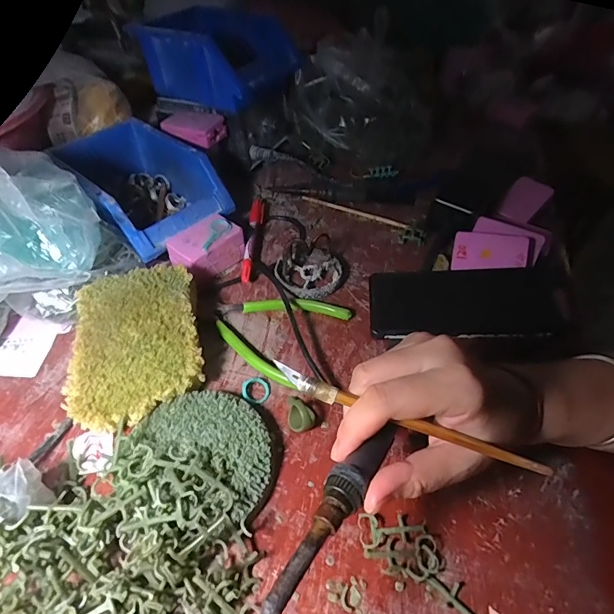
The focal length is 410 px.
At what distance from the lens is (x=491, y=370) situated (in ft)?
0.853

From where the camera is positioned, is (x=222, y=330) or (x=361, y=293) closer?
(x=222, y=330)

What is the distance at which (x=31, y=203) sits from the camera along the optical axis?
1.070ft

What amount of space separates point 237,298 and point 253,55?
0.360 meters

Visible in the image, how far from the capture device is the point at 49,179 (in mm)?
350

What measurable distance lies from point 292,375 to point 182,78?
0.434 metres

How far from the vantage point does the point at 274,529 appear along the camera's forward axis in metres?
0.270

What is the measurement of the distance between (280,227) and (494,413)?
333 millimetres

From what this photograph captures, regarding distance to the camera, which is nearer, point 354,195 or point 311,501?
point 311,501

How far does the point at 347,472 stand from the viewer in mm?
208

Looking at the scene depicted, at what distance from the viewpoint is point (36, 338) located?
37.0cm

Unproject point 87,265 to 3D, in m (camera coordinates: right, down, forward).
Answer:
(-0.187, -0.036, 0.349)

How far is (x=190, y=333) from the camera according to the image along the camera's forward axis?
0.327 m

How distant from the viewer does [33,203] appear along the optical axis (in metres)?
0.327

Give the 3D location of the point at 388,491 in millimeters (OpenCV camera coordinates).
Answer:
(40, 92, 204)

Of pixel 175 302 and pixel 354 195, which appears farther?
pixel 354 195

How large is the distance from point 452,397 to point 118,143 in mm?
494

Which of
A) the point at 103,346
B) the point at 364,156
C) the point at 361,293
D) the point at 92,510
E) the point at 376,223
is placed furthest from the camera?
the point at 364,156

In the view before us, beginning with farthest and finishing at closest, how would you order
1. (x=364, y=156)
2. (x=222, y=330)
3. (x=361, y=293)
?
1. (x=364, y=156)
2. (x=361, y=293)
3. (x=222, y=330)

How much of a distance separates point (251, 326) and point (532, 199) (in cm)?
41.4

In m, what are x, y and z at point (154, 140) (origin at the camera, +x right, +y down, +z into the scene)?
(-0.181, -0.198, 0.485)

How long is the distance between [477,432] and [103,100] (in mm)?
541

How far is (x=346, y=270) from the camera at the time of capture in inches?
17.26
